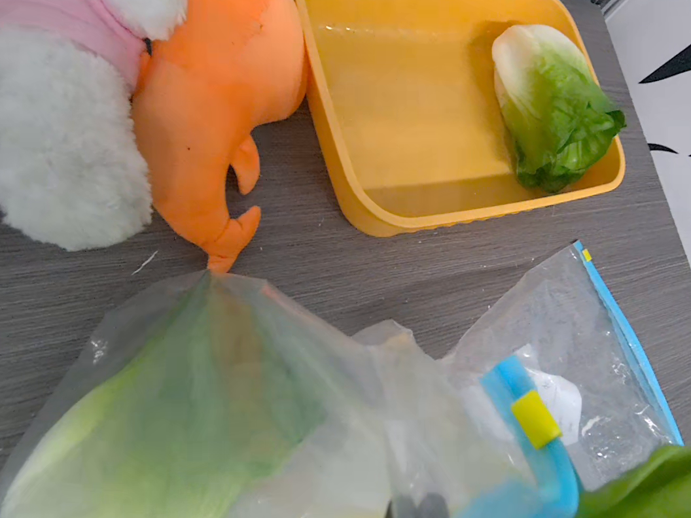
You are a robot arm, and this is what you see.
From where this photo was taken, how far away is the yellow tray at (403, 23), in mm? ~480 mm.
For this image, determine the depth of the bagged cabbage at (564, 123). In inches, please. ~16.9 in.
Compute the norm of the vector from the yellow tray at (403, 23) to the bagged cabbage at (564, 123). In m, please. ~0.204 m.
